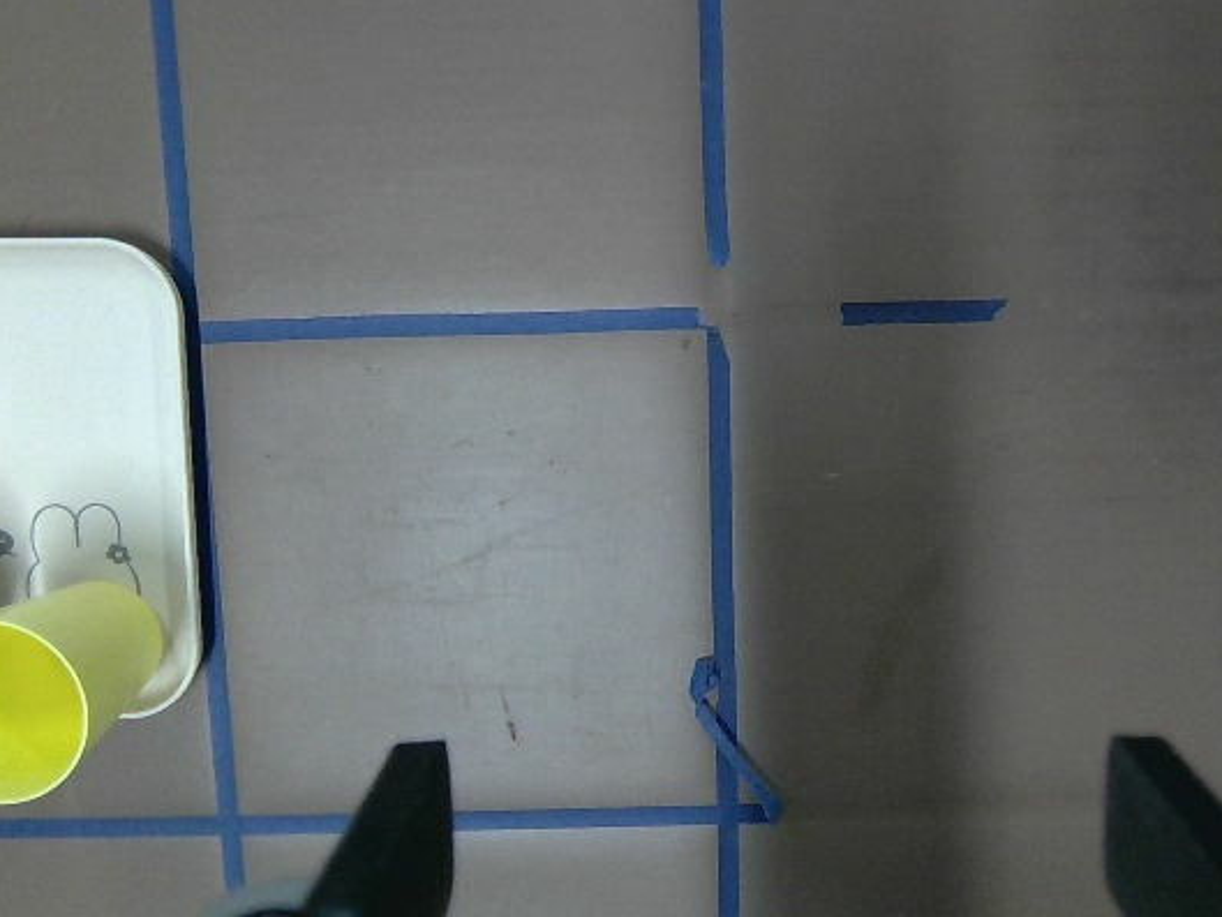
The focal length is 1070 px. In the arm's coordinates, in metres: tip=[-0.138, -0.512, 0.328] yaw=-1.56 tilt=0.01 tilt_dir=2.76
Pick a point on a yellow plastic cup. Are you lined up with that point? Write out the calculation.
Yellow plastic cup: at (56, 707)
Where the gripper would land: (732, 407)
Gap right in the picture ≈ -0.301 m
Gap up in the picture ≈ -0.126 m
Picture right, in the arm's axes = (cos(yaw), sin(yaw)) = (cos(-1.56), sin(-1.56)) = (0.011, -1.000)
Picture up, in the arm's axes = (-sin(yaw), cos(yaw)) = (1.000, 0.011)
Move = gap right · picture right + gap up · picture up = -0.301 · (0.011, -1.000) + (-0.126) · (1.000, 0.011) = (-0.129, 0.300) m
Goal = tip + move = (-0.138, -0.512) + (-0.129, 0.300) = (-0.267, -0.212) m
Length of the move = √((-0.129)² + 0.300²) = 0.327 m
Lined up (within 0.02 m)? 0.327 ≥ 0.02, so no
